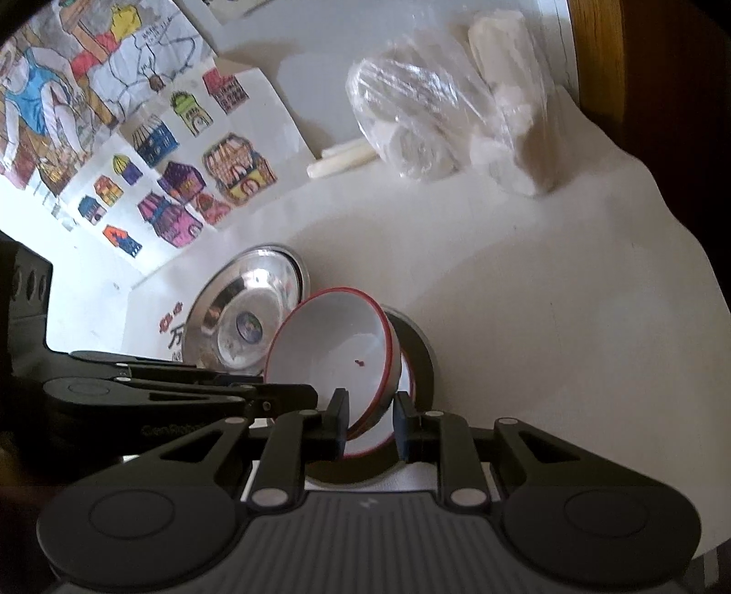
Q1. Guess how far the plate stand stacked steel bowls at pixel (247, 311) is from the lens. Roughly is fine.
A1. around 35 cm

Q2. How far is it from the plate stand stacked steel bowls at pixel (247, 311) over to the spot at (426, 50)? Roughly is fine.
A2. around 31 cm

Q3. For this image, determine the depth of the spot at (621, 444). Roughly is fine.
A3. around 16 cm

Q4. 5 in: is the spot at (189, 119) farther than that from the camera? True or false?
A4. true

